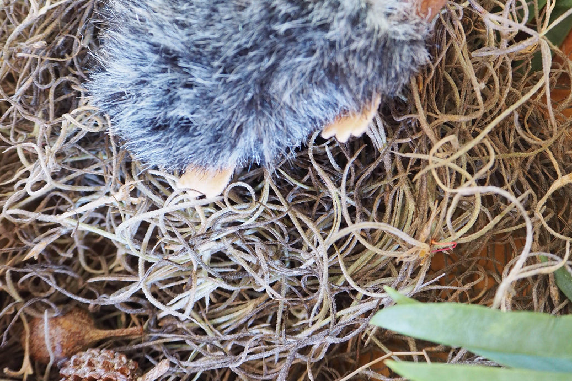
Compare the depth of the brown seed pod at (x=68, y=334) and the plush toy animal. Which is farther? brown seed pod
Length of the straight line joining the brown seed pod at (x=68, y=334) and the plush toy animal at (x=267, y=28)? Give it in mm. 109
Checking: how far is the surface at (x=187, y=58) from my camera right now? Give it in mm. 203
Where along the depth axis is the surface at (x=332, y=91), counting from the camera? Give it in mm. 204
